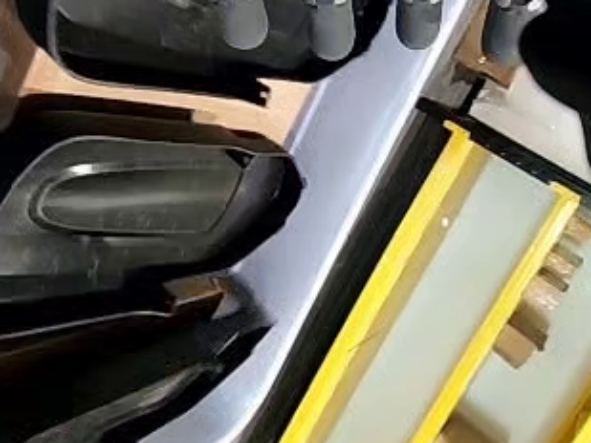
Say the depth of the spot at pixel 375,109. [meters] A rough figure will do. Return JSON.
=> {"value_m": 0.52}
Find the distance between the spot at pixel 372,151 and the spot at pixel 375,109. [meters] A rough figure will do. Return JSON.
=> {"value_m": 0.04}
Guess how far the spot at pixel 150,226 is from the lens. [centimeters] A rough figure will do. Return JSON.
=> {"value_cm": 43}
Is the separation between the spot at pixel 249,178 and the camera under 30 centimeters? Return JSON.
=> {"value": false}
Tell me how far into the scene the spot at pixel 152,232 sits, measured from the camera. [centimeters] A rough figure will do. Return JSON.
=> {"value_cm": 43}
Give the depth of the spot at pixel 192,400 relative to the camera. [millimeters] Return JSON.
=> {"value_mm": 532}
